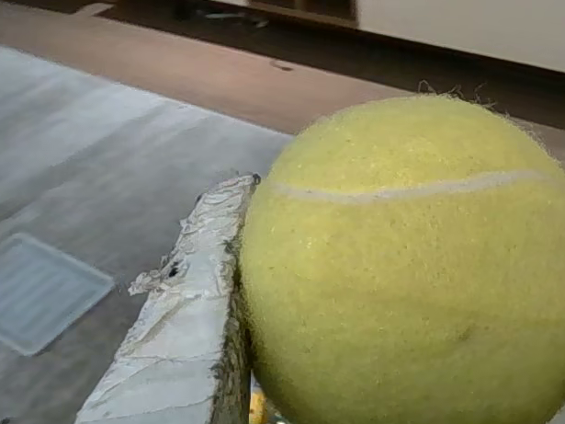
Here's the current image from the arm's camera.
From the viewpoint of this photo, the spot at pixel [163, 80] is 1.68 metres away.
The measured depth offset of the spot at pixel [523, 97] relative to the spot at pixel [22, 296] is 0.32 metres.
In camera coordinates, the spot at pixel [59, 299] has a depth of 1.05 metres.
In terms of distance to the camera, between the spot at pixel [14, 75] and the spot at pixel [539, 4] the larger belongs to the spot at pixel [14, 75].
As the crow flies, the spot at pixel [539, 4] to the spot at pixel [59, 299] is 1.11 metres.
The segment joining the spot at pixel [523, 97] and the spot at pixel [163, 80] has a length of 0.96 metres.
